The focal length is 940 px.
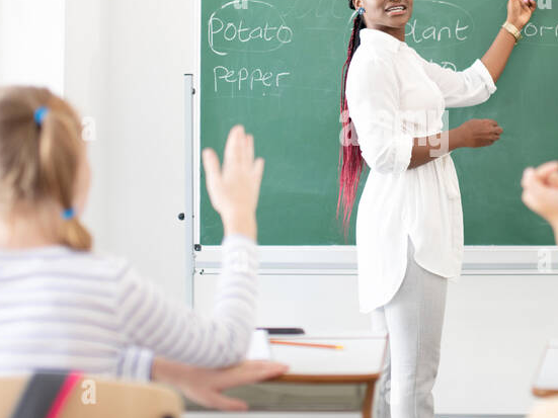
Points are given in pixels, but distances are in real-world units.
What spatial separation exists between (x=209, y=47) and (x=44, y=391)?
2.47 metres

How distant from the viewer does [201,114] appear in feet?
12.0

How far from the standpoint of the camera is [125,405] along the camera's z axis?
4.48 ft

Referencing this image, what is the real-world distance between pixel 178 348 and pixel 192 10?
246 centimetres

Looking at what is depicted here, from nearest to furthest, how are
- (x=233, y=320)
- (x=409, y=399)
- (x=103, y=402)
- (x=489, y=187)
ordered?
(x=103, y=402) < (x=233, y=320) < (x=409, y=399) < (x=489, y=187)

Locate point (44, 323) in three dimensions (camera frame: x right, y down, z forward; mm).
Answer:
(-336, 165, 1423)

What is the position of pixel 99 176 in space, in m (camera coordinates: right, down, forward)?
(-0.73, -0.14, 3.98)

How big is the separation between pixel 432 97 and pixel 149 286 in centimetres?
163

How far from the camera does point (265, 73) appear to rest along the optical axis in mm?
3615

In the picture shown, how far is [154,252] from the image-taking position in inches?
155

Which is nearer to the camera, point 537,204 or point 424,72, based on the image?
point 537,204

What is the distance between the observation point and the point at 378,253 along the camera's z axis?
280 centimetres

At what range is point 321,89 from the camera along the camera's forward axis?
3591 millimetres

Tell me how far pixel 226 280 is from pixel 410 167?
4.18 feet

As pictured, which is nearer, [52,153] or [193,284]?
[52,153]

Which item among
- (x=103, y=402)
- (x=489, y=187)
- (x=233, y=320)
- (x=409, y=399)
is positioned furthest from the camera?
(x=489, y=187)

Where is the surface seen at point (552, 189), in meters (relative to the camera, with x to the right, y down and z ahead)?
(0.50, -0.03, 1.67)

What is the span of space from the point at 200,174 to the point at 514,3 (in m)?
1.36

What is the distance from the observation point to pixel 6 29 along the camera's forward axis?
12.3 feet

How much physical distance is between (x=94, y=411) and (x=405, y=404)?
159 centimetres

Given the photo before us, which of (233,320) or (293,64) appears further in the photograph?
(293,64)

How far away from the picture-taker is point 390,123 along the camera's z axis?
277 cm

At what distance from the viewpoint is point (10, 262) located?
4.73 feet
